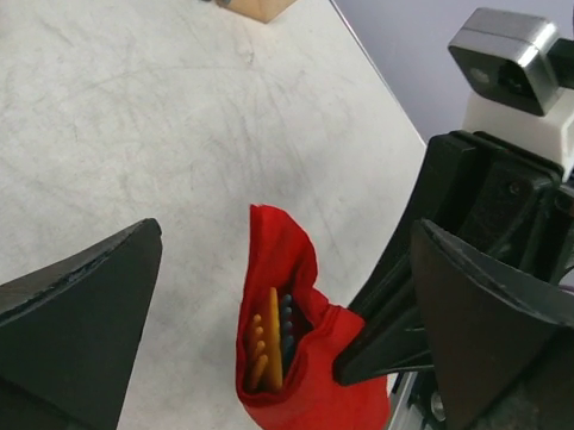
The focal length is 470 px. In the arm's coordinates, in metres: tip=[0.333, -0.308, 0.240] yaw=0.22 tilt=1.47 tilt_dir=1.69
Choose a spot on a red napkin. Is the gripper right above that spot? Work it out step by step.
Red napkin: at (324, 418)
Where the gripper would land: (255, 242)
Offset right in the image ≈ 0.074 m
Offset up in the image ≈ -0.049 m
Image right, in the arm's axes = (cos(yaw), sin(yaw)) = (cos(0.22), sin(0.22)) = (0.976, 0.218)
Image up, in the arm's axes = (-sin(yaw), cos(yaw)) = (-0.218, 0.976)
Move = offset right × image right + offset up × image up = 0.074 × (0.976, 0.218) + (-0.049) × (-0.218, 0.976) = (0.083, -0.032) m
Target = tip + move = (0.333, -0.308) + (0.083, -0.032) = (0.416, -0.340) m
Length of the move = √(0.083² + (-0.032)²) = 0.089 m
Lined up (within 0.02 m)? 0.089 ≥ 0.02, so no
